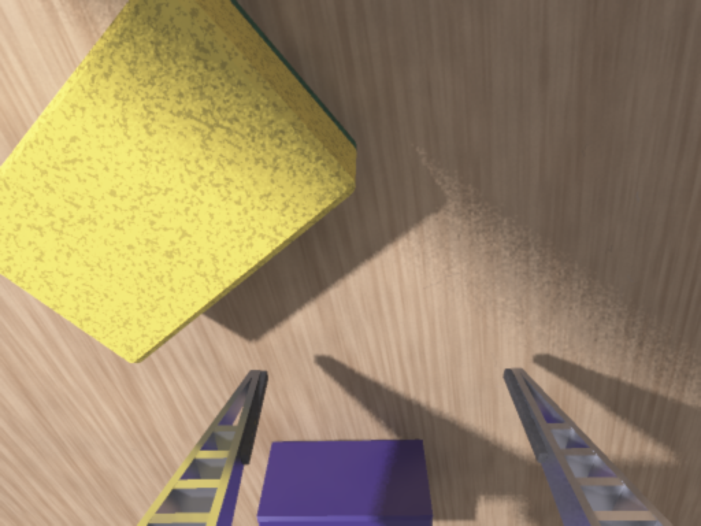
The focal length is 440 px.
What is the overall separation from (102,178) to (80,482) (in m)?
0.20

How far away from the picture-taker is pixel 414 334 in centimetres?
16.9

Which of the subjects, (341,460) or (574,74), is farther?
(341,460)

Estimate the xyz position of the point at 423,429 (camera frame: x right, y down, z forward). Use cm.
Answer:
(3.3, 7.5, 19.7)

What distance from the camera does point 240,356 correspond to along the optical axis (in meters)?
0.18

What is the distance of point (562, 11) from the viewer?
11.4 cm

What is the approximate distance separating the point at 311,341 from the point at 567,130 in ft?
0.37

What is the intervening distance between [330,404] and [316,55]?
137 millimetres

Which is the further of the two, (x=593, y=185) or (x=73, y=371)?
(x=73, y=371)

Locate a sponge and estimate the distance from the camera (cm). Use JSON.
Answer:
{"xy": [167, 173], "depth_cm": 10.1}

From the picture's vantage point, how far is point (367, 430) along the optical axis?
0.20 m

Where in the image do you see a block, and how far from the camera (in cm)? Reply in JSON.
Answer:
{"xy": [345, 484], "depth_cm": 18.2}

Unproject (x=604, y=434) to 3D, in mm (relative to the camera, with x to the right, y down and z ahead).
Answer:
(113, 77, 196)

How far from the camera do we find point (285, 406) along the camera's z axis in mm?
191

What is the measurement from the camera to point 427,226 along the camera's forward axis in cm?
14.6

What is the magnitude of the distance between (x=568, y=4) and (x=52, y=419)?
9.89 inches

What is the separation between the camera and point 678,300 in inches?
6.24

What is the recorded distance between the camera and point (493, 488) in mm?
217
